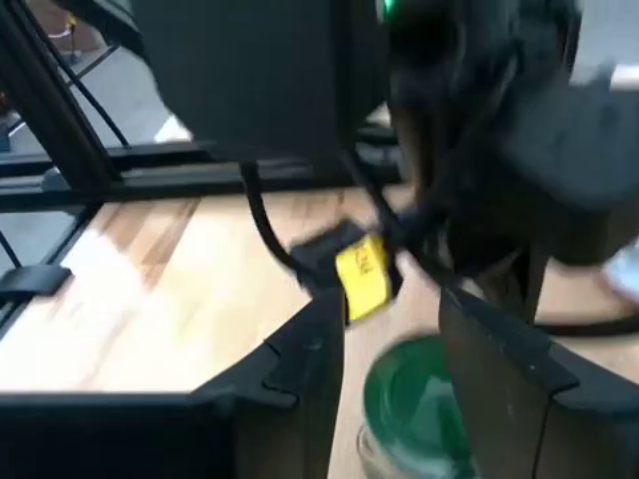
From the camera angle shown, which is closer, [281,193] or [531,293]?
[531,293]

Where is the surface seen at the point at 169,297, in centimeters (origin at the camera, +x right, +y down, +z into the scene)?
(-10.5, 4.1, 31.4)

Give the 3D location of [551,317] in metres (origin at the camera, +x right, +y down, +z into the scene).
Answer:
(0.136, 0.046, 0.243)

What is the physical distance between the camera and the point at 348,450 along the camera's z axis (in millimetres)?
213

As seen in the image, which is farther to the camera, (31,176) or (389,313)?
(31,176)

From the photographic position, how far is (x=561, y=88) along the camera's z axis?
0.130m

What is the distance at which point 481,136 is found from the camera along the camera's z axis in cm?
13.3

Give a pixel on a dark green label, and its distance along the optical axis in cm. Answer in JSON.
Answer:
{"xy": [418, 401], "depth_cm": 11.7}

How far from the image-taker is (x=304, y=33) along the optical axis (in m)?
0.082

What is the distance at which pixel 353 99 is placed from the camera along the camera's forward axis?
9.0 centimetres

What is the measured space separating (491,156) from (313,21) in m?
0.076

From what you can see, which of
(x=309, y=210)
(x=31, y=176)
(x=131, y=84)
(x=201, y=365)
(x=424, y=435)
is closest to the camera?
(x=424, y=435)

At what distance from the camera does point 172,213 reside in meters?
0.387

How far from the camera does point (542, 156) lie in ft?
0.388

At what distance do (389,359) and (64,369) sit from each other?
244 mm

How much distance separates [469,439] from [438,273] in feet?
0.250

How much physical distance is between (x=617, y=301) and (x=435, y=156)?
17.2 cm

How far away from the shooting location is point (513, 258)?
18.3 cm
